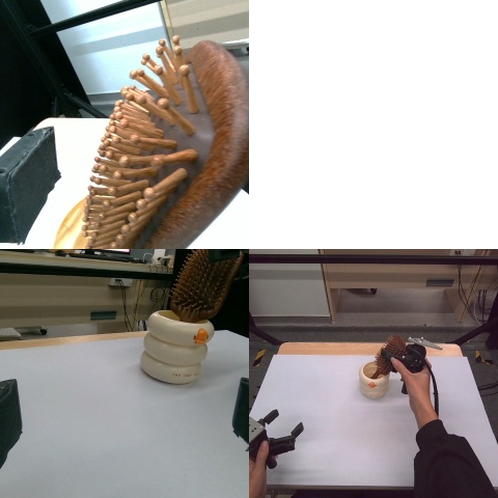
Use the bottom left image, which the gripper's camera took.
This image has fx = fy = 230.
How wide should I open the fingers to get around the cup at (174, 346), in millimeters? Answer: roughly 99 mm
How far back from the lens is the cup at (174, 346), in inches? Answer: roughly 13.1 in
